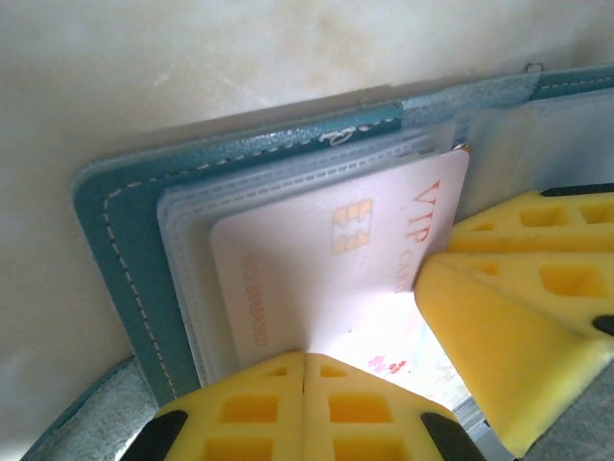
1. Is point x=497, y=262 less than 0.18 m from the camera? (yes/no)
Yes.
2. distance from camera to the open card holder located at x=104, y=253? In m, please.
0.057 m.
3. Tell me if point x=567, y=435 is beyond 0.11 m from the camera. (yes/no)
No.
